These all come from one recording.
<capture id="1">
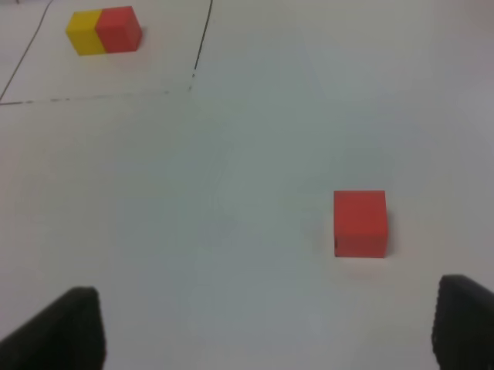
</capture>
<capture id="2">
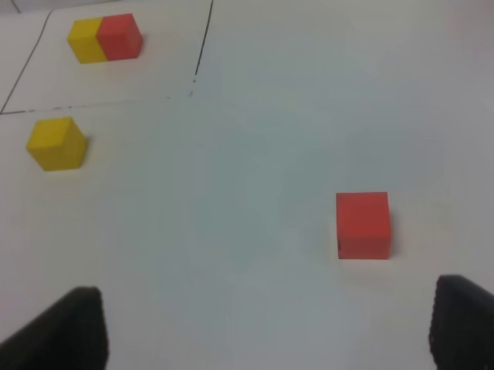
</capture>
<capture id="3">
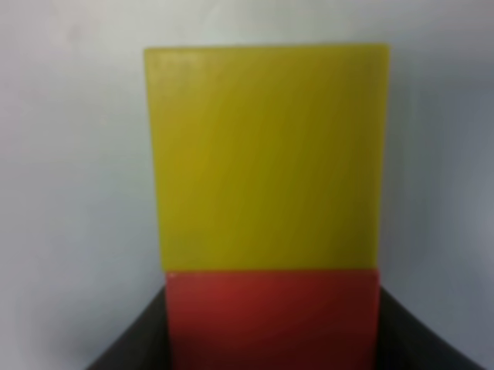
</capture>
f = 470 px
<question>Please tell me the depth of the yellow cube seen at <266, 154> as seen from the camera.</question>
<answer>96mm</answer>
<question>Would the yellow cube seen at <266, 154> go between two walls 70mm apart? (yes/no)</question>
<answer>Yes</answer>
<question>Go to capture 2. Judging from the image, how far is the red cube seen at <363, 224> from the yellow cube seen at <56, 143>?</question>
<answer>301mm</answer>
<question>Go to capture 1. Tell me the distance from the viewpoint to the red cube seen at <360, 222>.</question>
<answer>353mm</answer>
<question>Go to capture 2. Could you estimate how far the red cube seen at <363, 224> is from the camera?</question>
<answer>353mm</answer>
